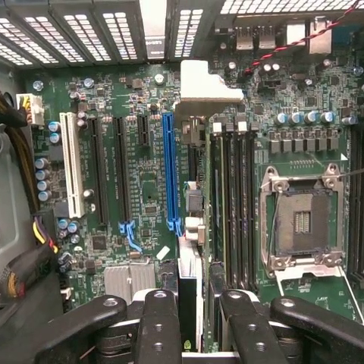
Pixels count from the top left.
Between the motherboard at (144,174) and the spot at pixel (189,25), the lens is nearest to the spot at pixel (189,25).
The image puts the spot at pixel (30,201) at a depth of 24.9 cm.
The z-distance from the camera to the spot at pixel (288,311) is 9.8 cm.
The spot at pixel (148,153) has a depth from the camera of 25.8 cm.
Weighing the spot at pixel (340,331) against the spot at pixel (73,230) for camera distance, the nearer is the spot at pixel (340,331).
